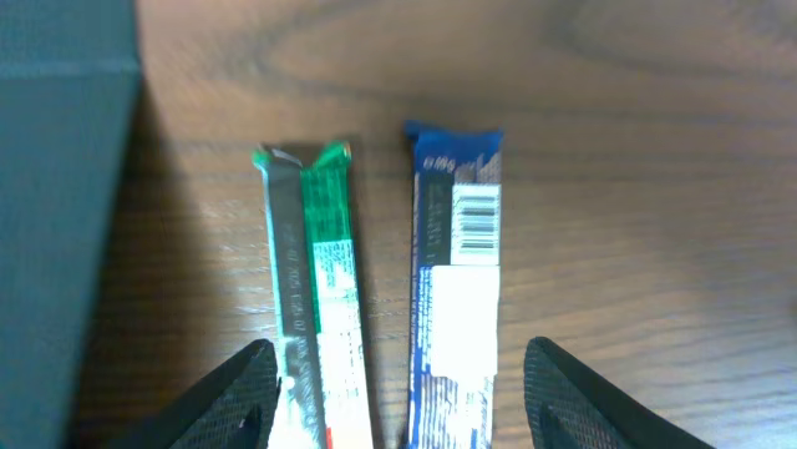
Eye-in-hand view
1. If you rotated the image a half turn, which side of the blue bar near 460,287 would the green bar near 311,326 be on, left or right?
right
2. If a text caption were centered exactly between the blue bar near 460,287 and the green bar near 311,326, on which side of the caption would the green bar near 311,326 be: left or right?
left
